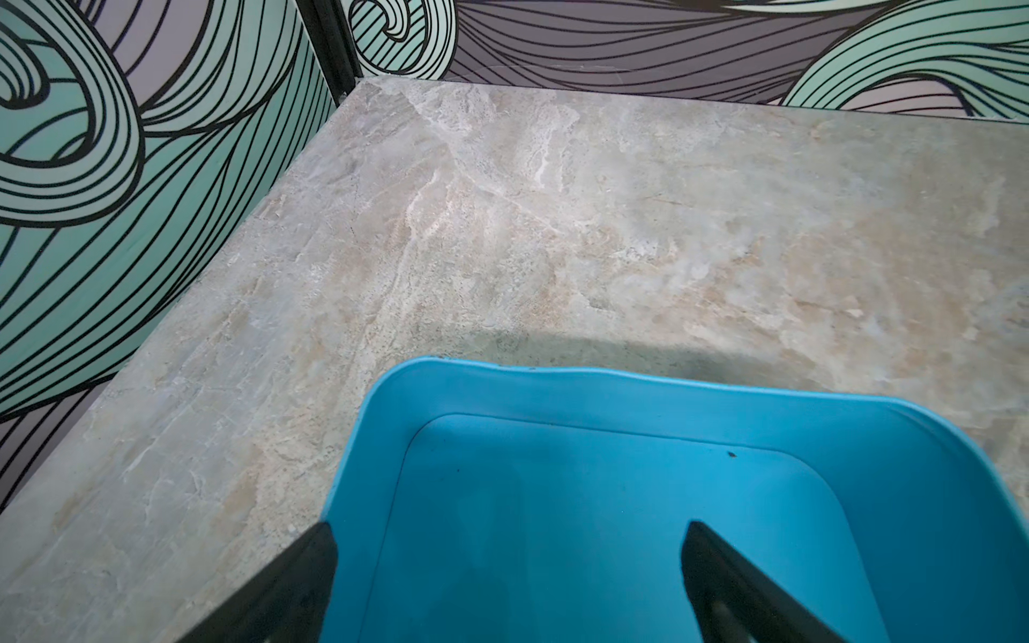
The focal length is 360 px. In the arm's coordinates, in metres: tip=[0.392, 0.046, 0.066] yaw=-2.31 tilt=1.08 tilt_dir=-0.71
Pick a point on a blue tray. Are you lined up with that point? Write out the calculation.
Blue tray: pixel (520, 492)
Where the gripper would land if it went straight down: (511, 561)
Offset right in the image ≈ 0.005 m
Offset up in the image ≈ 0.023 m
Image right, in the arm's axes = (cos(yaw), sin(yaw)) = (cos(-2.31), sin(-2.31)) = (-0.674, -0.739)
Image up, in the arm's axes = (-sin(yaw), cos(yaw)) = (0.739, -0.674)
Move = offset right * image right + offset up * image up = 0.005 * (-0.674, -0.739) + 0.023 * (0.739, -0.674) = (0.014, -0.019) m
New position = tip + move = (0.392, 0.046) + (0.014, -0.019) = (0.406, 0.027) m
Length of the move = sqrt(0.014^2 + (-0.019)^2) = 0.024 m
Lined up (within 0.02 m)? 0.024 >= 0.02, so no
